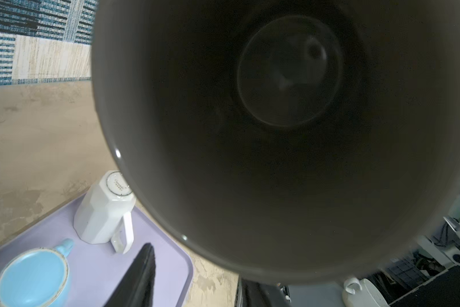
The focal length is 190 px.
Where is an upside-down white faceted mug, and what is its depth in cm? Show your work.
Location: (103, 213)
Endpoints: (82, 200), (131, 216)
Span in pixels = sqrt((131 - 82)^2 + (216 - 200)^2) = 52 px
True span ≈ 8.2 cm
Distance = focal length * true span / span in pixels = 190 * 8.2 / 52 = 30.0 cm
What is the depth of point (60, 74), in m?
0.60
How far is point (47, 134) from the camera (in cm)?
43.6
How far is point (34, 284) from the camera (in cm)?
19.2
